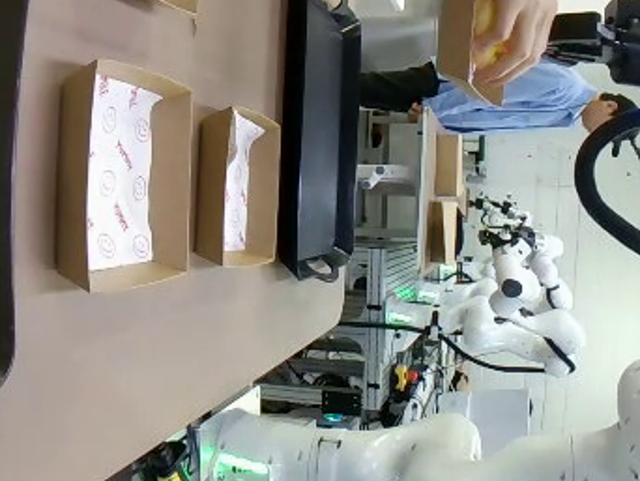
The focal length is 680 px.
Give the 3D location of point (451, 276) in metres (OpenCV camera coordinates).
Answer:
(0.590, 0.157, 2.991)

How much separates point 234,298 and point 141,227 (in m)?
0.198

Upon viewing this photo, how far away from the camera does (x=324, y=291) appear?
1008 millimetres

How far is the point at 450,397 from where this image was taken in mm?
2971

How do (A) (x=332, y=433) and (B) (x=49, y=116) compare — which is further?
(A) (x=332, y=433)

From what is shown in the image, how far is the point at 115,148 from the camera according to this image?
1.532 feet

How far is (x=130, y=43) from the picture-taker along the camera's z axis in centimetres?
47.3

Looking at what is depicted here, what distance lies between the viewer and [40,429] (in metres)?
0.387

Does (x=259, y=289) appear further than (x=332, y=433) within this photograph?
No

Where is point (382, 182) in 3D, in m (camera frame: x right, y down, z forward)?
(0.255, -0.239, 2.761)

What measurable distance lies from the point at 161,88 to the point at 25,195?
0.534ft

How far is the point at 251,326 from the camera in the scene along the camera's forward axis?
28.79 inches

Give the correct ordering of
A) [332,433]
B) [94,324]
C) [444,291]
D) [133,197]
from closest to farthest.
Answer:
[94,324] < [133,197] < [332,433] < [444,291]

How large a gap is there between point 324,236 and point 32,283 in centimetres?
62.2

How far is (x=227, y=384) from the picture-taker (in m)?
0.671

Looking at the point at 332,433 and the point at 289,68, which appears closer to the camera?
the point at 289,68

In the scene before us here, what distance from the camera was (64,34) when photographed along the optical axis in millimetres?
398

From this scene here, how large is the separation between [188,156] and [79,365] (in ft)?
0.598

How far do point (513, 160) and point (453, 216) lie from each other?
2195mm

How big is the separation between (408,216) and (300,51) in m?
2.156

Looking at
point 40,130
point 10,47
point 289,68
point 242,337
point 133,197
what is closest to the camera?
point 10,47

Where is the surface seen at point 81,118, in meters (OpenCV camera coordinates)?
(-0.146, -0.075, 0.393)

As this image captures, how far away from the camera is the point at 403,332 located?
8.699 ft
